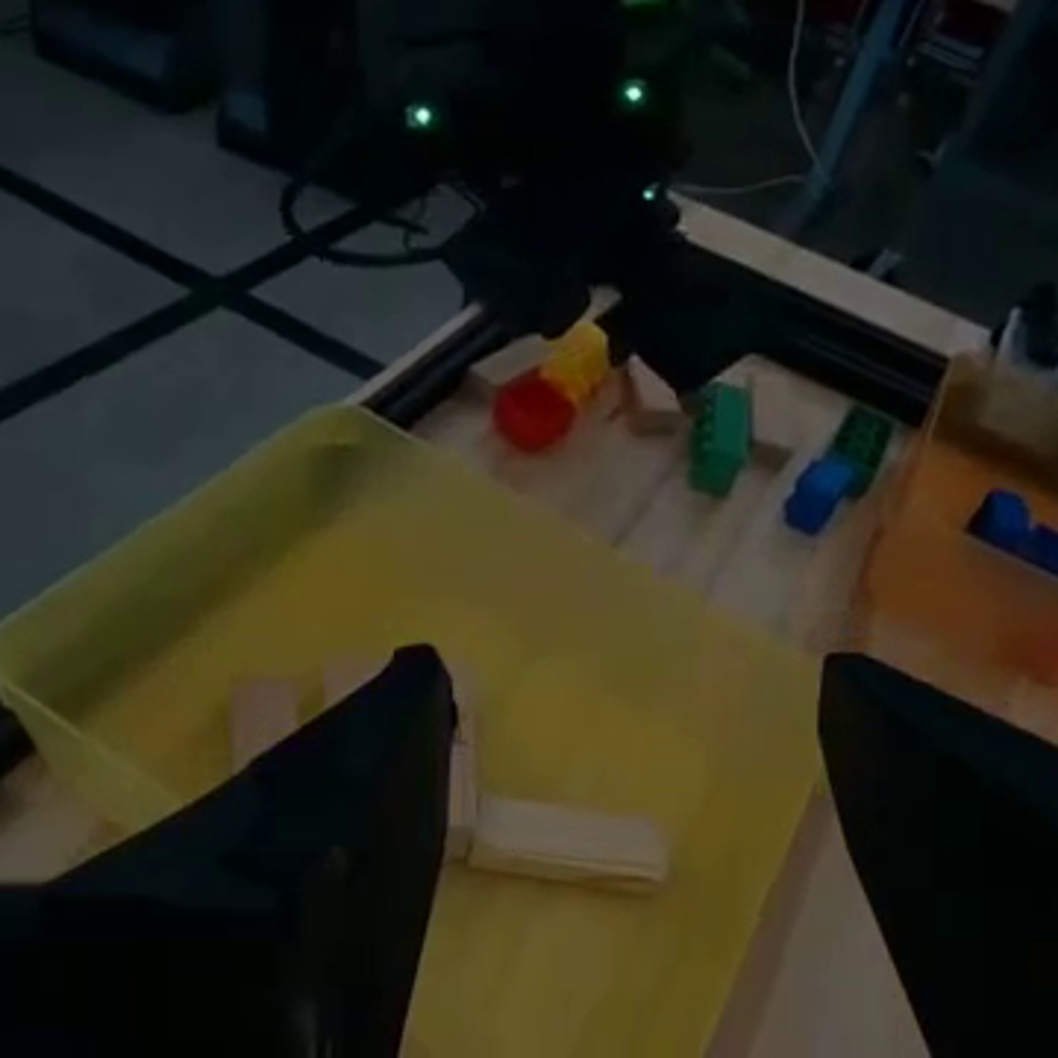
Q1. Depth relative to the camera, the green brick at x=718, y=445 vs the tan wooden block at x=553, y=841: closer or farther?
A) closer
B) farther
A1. B)

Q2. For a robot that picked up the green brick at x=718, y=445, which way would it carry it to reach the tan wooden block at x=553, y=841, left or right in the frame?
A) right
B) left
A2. B)

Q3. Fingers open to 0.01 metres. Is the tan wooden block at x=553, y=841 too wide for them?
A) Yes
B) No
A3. A)

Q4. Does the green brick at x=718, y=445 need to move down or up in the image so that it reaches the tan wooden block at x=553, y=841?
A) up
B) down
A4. B)

